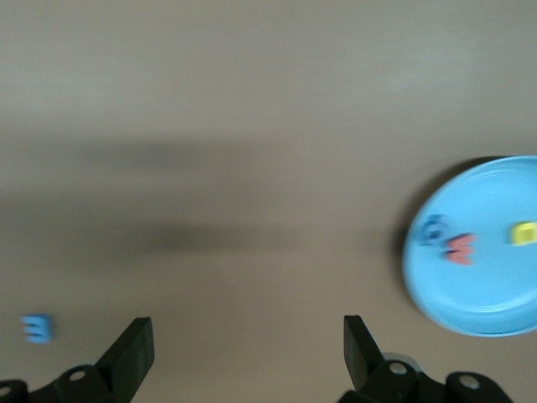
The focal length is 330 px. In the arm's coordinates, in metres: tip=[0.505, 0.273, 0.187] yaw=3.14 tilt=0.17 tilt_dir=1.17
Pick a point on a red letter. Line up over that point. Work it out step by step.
Red letter: pixel (461, 249)
Spot straight below the gripper: (269, 210)
Gap right in the image ≈ 0.204 m
Gap up in the image ≈ -0.041 m
Image right, in the arm's axes = (cos(yaw), sin(yaw)) = (cos(3.14), sin(3.14)) = (-1.000, 0.002)
Image up, in the arm's axes = (-sin(yaw), cos(yaw)) = (-0.002, -1.000)
Move = gap right · image right + gap up · image up = 0.204 · (-1.000, 0.002) + (-0.041) · (-0.002, -1.000) = (-0.204, 0.041) m
Goal = tip + move = (0.505, 0.273) + (-0.204, 0.041) = (0.301, 0.314) m
Length of the move = √((-0.204)² + 0.041²) = 0.208 m
Already lined up (within 0.02 m)? 0.208 ≥ 0.02, so no
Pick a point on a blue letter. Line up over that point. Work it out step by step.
Blue letter: pixel (435, 228)
Spot straight below the gripper: (269, 210)
Gap right in the image ≈ 0.172 m
Gap up in the image ≈ -0.017 m
Image right, in the arm's axes = (cos(yaw), sin(yaw)) = (cos(3.14), sin(3.14)) = (-1.000, 0.002)
Image up, in the arm's axes = (-sin(yaw), cos(yaw)) = (-0.002, -1.000)
Move = gap right · image right + gap up · image up = 0.172 · (-1.000, 0.002) + (-0.017) · (-0.002, -1.000) = (-0.172, 0.017) m
Goal = tip + move = (0.505, 0.273) + (-0.172, 0.017) = (0.333, 0.290) m
Length of the move = √((-0.172)² + 0.017²) = 0.173 m
Already lined up (within 0.02 m)? 0.173 ≥ 0.02, so no
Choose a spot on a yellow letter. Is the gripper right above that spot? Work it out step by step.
Yellow letter: pixel (525, 232)
Spot straight below the gripper: (269, 210)
Gap right in the image ≈ 0.265 m
Gap up in the image ≈ -0.020 m
Image right, in the arm's axes = (cos(yaw), sin(yaw)) = (cos(3.14), sin(3.14)) = (-1.000, 0.002)
Image up, in the arm's axes = (-sin(yaw), cos(yaw)) = (-0.002, -1.000)
Move = gap right · image right + gap up · image up = 0.265 · (-1.000, 0.002) + (-0.020) · (-0.002, -1.000) = (-0.265, 0.021) m
Goal = tip + move = (0.505, 0.273) + (-0.265, 0.021) = (0.240, 0.294) m
Length of the move = √((-0.265)² + 0.021²) = 0.266 m
Lined up (within 0.02 m)? 0.266 ≥ 0.02, so no
